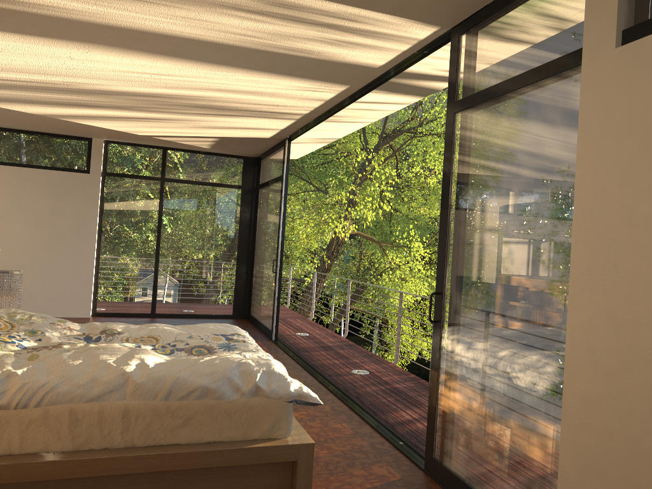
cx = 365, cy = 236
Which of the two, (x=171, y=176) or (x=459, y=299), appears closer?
(x=459, y=299)

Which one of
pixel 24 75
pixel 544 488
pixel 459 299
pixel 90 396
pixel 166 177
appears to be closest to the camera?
pixel 544 488

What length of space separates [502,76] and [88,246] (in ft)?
22.3

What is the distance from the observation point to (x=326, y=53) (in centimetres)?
346

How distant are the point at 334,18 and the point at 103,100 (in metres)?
2.28

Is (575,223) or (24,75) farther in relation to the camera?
(24,75)

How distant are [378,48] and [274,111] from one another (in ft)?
6.38

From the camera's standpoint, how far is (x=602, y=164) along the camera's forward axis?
2.01 meters

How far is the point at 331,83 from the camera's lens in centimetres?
424

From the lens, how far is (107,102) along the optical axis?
14.1ft

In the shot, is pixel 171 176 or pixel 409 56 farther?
pixel 171 176

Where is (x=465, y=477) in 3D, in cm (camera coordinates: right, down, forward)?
(49, 117, 274)

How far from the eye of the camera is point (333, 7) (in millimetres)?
2703

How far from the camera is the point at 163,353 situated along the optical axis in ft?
9.84

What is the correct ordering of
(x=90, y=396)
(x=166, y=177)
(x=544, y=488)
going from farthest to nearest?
1. (x=166, y=177)
2. (x=90, y=396)
3. (x=544, y=488)

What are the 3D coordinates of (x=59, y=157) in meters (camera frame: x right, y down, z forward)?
(-4.18, -1.07, 7.69)

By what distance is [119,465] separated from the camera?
239 cm

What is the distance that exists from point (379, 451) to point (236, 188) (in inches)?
233

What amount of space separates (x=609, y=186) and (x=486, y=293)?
35.0 inches

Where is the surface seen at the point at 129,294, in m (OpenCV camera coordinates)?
(-3.37, 0.83, 8.04)

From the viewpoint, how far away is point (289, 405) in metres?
2.75

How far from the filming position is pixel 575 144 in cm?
218

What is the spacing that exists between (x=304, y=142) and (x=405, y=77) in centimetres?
341
